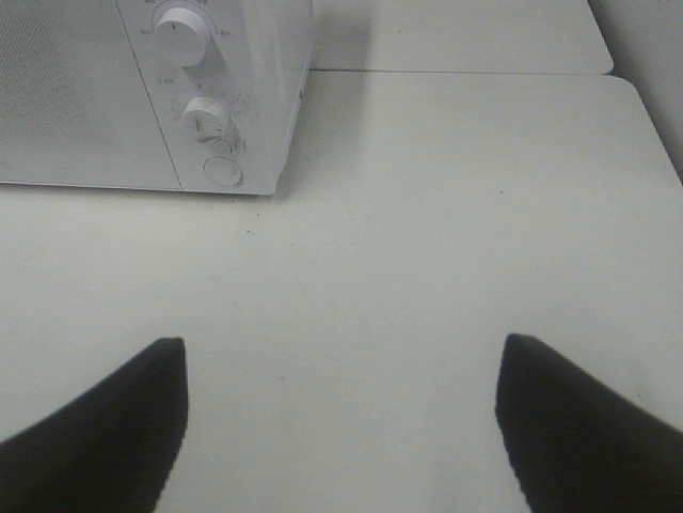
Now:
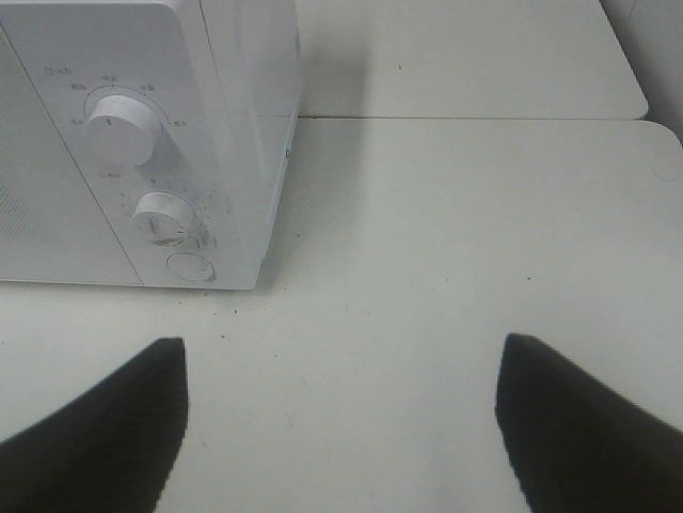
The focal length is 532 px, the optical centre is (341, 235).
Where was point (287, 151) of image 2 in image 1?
[301, 92]
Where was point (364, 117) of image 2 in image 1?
[367, 70]
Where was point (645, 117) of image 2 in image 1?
[610, 72]
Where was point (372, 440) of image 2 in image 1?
[370, 302]
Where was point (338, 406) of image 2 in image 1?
[343, 279]
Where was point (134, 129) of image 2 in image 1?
[192, 33]
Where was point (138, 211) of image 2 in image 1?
[186, 111]
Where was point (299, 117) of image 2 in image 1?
[310, 69]
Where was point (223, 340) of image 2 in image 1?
[248, 234]
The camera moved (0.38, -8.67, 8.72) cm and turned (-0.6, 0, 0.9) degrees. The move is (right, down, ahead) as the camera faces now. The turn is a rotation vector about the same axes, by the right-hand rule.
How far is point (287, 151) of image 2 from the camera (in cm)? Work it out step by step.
Same point in image 1: (301, 92)
Lens distortion: small
Corrected for the turn = (301, 92) rotated by (0.6, 0, -0.9) degrees = (299, 87)
Parallax in y = 87 - 151 = -64 px
Pixels from centre = 87 - 235 = -148 px
Depth = (focal length × move down - pixels from centre × move ahead) / parallax = (532 × (-8.67) - (-148) × 8.72) / (-64) = (-4612.44 - (-1290.56)) / (-64) = -3321.88 / (-64) = 51.9 cm
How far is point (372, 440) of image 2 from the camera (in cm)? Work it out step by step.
Same point in image 1: (370, 302)
Lens distortion: small
Corrected for the turn = (370, 302) rotated by (0.6, 0, -0.9) degrees = (371, 296)
Parallax in y = 296 - 440 = -144 px
Pixels from centre = 296 - 235 = 61 px
Depth = (focal length × move down - pixels from centre × move ahead) / parallax = (532 × (-8.67) - 61 × 8.72) / (-144) = (-4612.44 - 531.92) / (-144) = -5144.36 / (-144) = 35.7 cm
